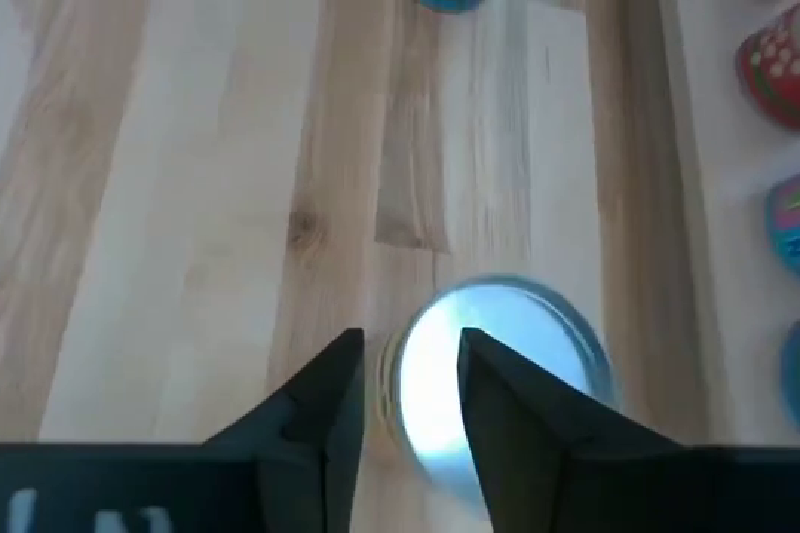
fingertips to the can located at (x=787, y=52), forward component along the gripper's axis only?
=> That'd be 7.0 inches.
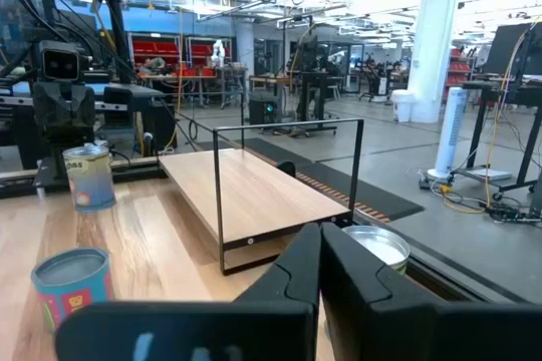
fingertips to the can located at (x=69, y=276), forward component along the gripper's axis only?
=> That'd be 6.7 inches.
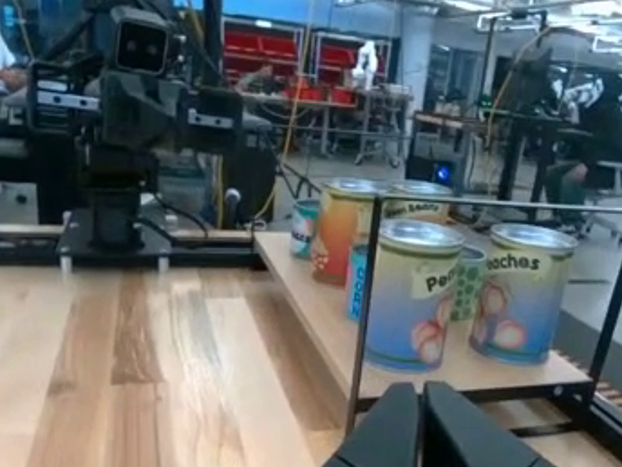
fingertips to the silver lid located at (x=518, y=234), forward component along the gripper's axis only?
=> That'd be 14.2 inches.
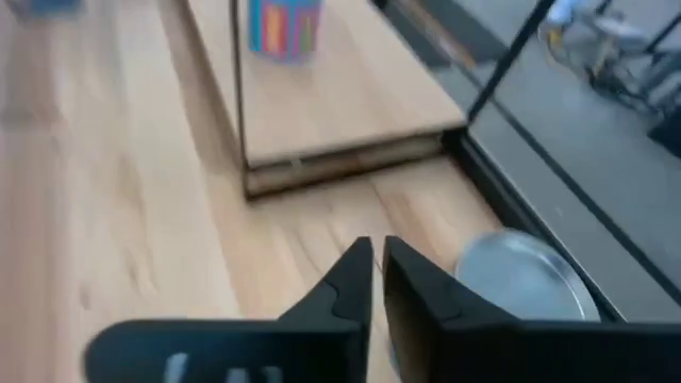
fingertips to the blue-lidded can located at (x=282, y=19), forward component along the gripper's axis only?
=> That'd be 8.6 inches.
